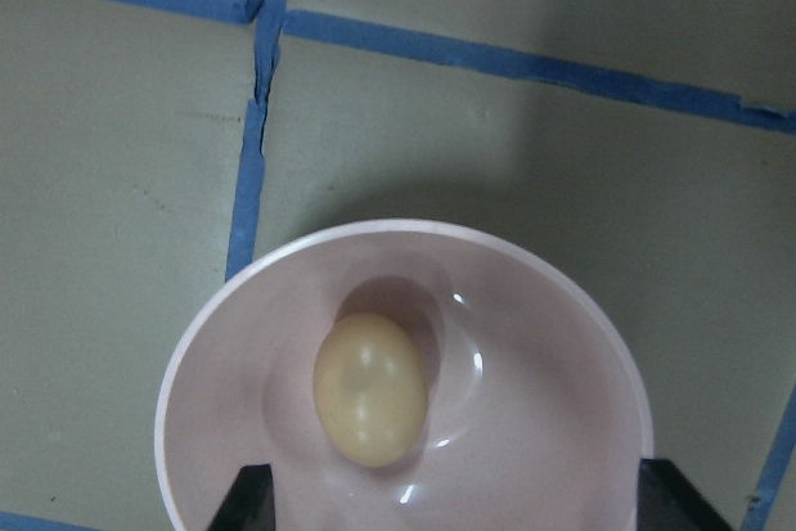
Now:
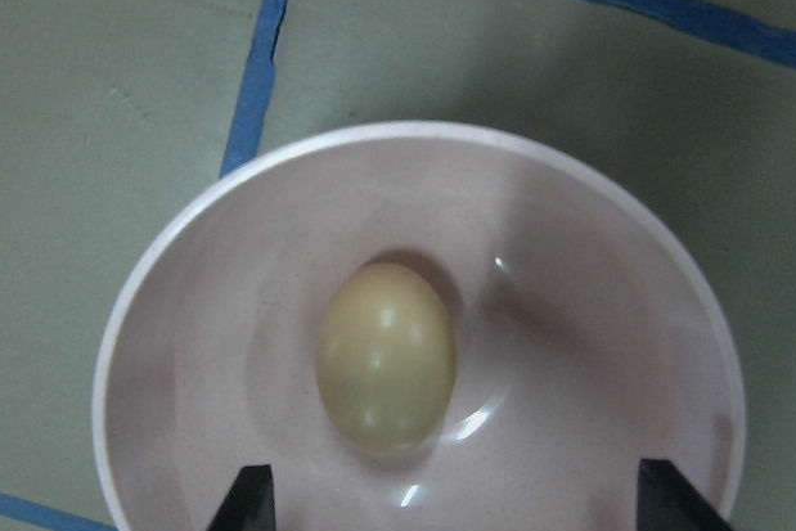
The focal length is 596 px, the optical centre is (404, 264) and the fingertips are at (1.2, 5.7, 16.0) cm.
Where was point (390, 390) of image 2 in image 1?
[376, 412]
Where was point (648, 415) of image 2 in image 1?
[589, 413]
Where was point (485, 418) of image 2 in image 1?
[461, 424]
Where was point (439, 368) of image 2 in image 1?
[412, 390]
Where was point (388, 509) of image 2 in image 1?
[395, 506]
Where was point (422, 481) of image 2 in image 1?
[416, 481]
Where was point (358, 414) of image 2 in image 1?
[354, 432]
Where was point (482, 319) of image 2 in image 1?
[450, 345]
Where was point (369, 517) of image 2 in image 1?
[380, 514]
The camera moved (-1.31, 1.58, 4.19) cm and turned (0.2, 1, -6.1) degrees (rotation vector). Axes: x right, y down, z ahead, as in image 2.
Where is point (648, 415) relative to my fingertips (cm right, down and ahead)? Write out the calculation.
Same point in image 1: (589, 413)
Lens distortion: small
With the camera's turn undone = (589, 413) rotated by (-0.2, -1, 6.1) degrees = (561, 433)
Shift in x = 561 - 648 = -87 px
Pixels from centre = 561 - 404 = 157 px
Depth = (focal length × move right - pixels from centre × move ahead) / shift = (596 × (-1.31) - 157 × 4.19) / (-87) = (-780.76 - 657.83) / (-87) = -1438.59 / (-87) = 16.5 cm
Right of the camera = (x - centre x) × depth / focal length = (648 - 404) × 16.5 / 596 = 6.8 cm
Down from the camera = (y - centre y) × depth / focal length = (415 - 264) × 16.5 / 596 = 4.2 cm
From the fingertips = (right, down, depth) - fingertips = (6.8, 4.2, 16.5) - (1.2, 5.7, 16.0) = (5.6, -1.5, 0.5) cm
Is that point where the fingertips would close? no
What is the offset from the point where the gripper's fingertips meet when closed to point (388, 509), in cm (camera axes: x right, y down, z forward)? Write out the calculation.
Same point in image 1: (395, 506)
Lens distortion: small
With the camera's turn undone = (395, 506) rotated by (-0.2, -1, 6.1) degrees = (359, 506)
Shift in x = 359 - 388 = -29 px
Pixels from centre = 359 - 404 = -45 px
Depth = (focal length × move right - pixels from centre × move ahead) / shift = (596 × (-1.31) - (-45) × 4.19) / (-29) = (-780.76 - (-188.55)) / (-29) = -592.21 / (-29) = 20.4 cm
Right of the camera = (x - centre x) × depth / focal length = (388 - 404) × 20.4 / 596 = -0.5 cm
Down from the camera = (y - centre y) × depth / focal length = (509 - 264) × 20.4 / 596 = 8.4 cm
From the fingertips = (right, down, depth) - fingertips = (-0.5, 8.4, 20.4) - (1.2, 5.7, 16.0) = (-1.7, 2.7, 4.4) cm
Is that point where the fingertips would close? no
